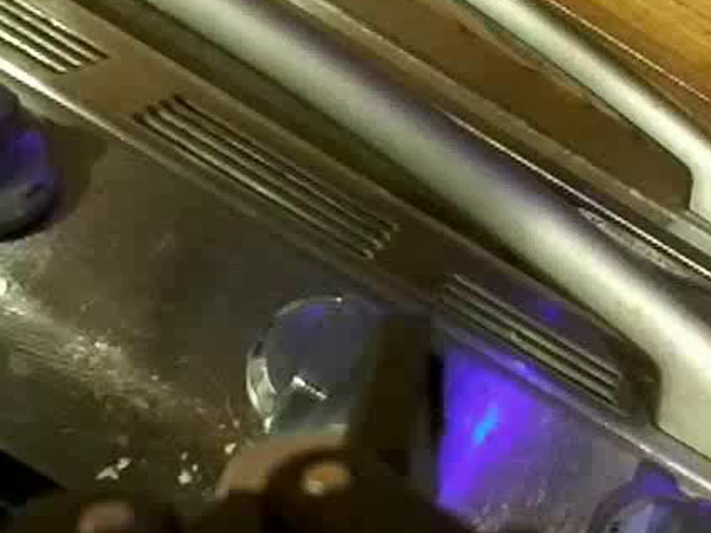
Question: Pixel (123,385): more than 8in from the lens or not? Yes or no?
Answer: yes

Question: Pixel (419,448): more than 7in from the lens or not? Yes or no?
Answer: no

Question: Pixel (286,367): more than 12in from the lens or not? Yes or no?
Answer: yes

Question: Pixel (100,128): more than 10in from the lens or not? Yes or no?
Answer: yes

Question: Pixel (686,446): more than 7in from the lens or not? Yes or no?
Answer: yes

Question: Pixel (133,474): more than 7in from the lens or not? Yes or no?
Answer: yes

